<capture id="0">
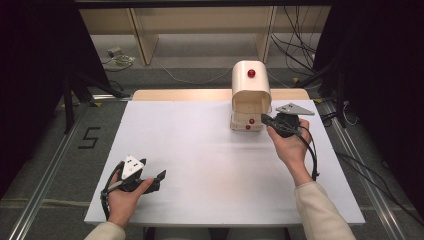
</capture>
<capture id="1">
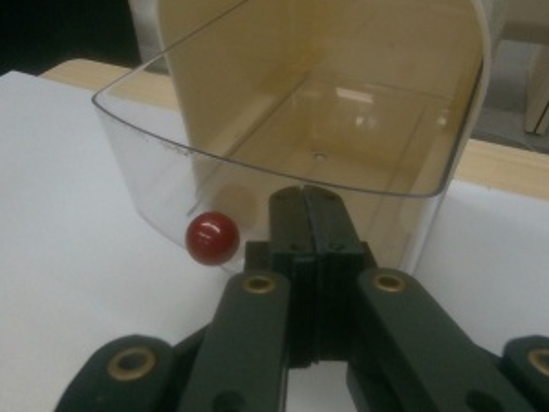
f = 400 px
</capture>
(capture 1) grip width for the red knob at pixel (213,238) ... 19 mm
